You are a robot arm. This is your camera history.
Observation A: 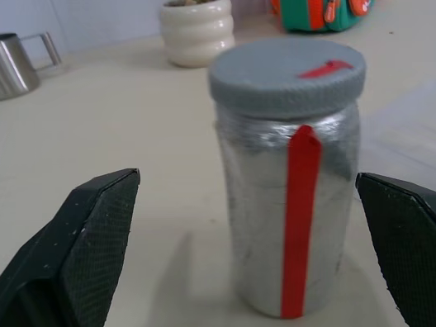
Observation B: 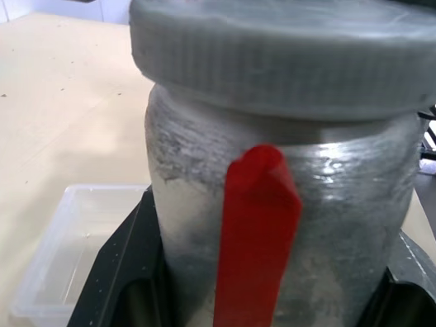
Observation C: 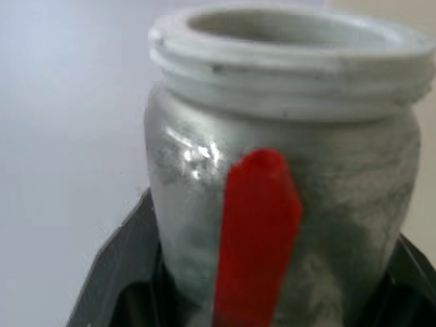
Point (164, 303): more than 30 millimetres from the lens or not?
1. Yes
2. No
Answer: 1. Yes
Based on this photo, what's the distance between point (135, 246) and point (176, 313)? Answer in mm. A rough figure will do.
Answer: 16 millimetres
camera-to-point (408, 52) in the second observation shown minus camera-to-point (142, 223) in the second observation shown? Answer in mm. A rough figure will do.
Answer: -21 millimetres
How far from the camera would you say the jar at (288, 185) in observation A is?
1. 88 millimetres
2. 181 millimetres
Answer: 1. 88 millimetres
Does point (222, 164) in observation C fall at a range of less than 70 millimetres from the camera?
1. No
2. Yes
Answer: 2. Yes
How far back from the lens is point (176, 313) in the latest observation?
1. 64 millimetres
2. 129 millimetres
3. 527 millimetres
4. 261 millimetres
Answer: 1. 64 millimetres
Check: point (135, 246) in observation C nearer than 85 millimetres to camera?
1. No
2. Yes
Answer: 2. Yes
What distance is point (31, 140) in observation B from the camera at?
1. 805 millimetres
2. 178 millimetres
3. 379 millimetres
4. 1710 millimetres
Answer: 3. 379 millimetres
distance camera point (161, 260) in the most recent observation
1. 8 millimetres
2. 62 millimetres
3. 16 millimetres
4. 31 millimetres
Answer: 2. 62 millimetres
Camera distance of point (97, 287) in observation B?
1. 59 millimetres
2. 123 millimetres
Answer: 1. 59 millimetres
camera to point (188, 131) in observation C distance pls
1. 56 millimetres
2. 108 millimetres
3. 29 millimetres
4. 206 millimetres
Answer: 1. 56 millimetres
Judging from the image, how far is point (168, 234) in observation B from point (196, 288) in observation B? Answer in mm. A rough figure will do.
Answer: 11 millimetres
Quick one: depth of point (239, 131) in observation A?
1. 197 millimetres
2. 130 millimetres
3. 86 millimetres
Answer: 3. 86 millimetres
